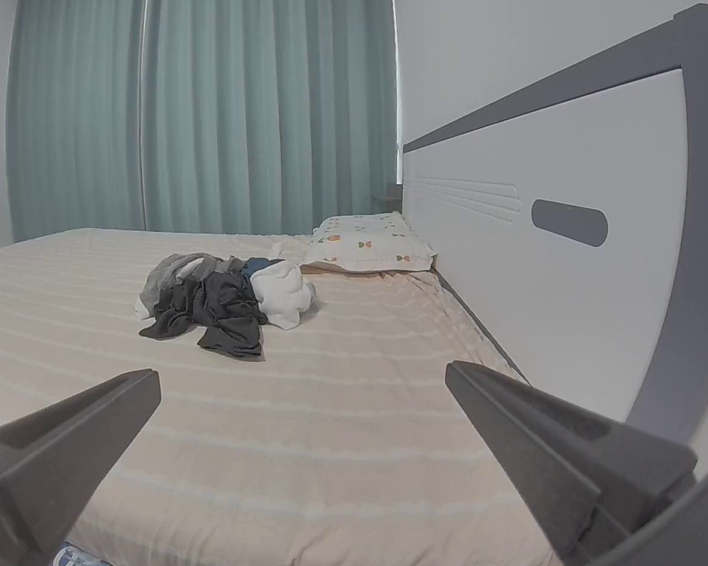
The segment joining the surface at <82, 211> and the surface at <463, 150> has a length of 2.61 m.
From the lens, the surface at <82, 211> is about 1.81 m away.
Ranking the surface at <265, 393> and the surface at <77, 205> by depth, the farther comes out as the surface at <77, 205>.
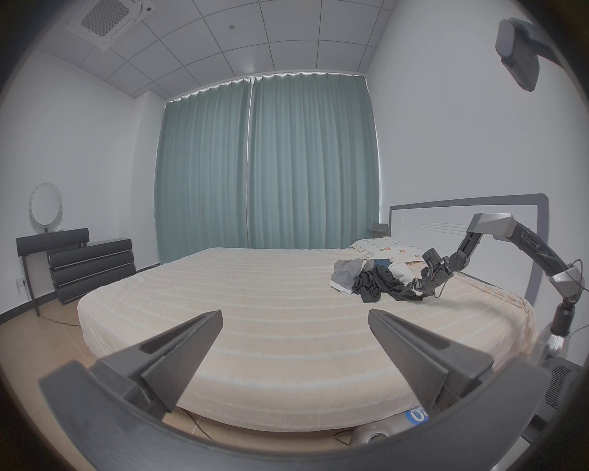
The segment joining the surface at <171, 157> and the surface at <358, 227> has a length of 2.94 m.
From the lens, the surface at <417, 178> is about 1.10 m away.
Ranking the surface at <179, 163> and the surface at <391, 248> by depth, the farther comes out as the surface at <179, 163>.
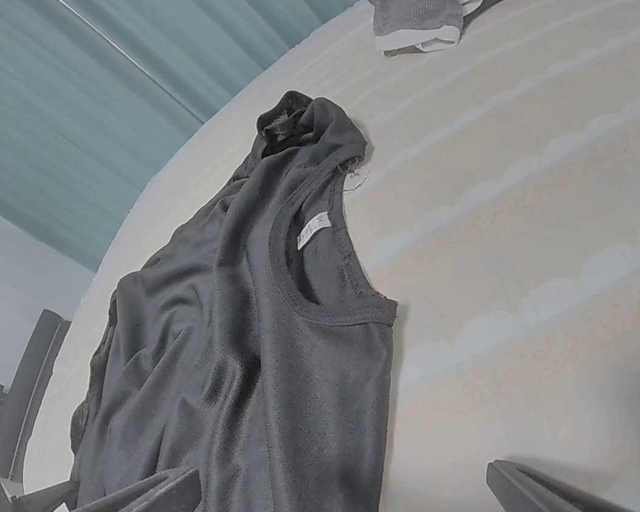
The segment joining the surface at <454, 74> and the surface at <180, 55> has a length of 1.63 m.
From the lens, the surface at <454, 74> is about 0.26 m away.
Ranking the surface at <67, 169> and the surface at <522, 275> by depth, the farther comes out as the surface at <67, 169>.
